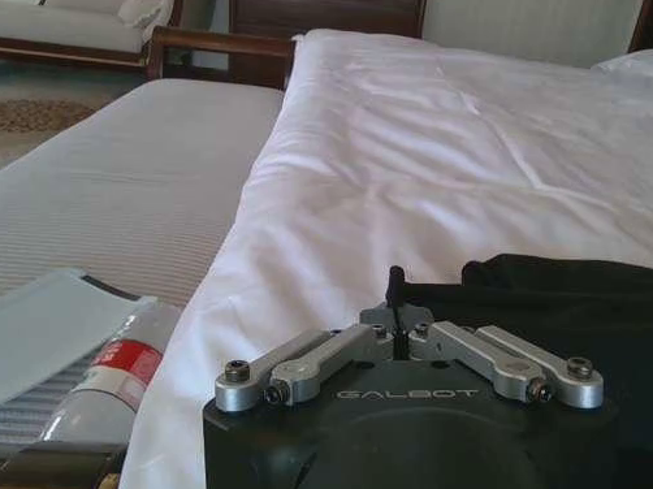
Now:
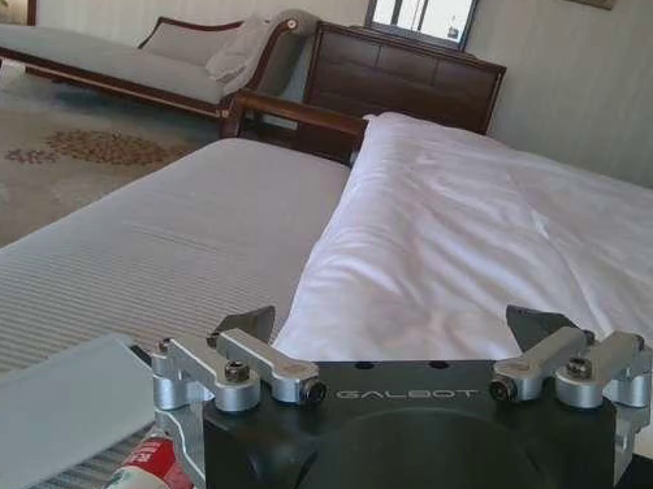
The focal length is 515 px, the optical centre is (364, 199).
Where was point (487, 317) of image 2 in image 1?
[421, 183]
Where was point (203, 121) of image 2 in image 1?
[127, 74]
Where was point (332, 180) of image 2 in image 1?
[267, 104]
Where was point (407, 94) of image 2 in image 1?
[335, 13]
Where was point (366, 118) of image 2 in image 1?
[294, 39]
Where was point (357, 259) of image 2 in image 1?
[292, 154]
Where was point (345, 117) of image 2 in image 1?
[272, 40]
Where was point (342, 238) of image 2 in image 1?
[278, 140]
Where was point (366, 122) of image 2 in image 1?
[294, 43]
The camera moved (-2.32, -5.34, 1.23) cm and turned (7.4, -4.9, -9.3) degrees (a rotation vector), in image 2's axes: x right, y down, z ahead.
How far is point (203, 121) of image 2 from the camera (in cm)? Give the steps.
Match in image 1: (127, 74)
Lens distortion: small
Without the rotation = (127, 74) rotated by (-7.4, 4.9, 9.3) degrees = (200, 115)
Parallax in y = 115 - 121 = -6 px, too small to triangulate
Depth ≈ 355.6 cm
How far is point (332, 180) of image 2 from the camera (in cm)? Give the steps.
Match in image 1: (267, 104)
Lens distortion: small
Without the rotation = (267, 104) rotated by (-7.4, 4.9, 9.3) degrees = (324, 162)
Parallax in y = 162 - 180 = -18 px
Pixels from centre = 162 - 199 = -37 px
Depth = (focal length × move down - pixels from centre × move ahead) / parallax = (515 × (-5.34) - (-37) × 1.23) / (-18) = (-2750.1 - (-45.51)) / (-18) = -2704.59 / (-18) = 150.3 cm
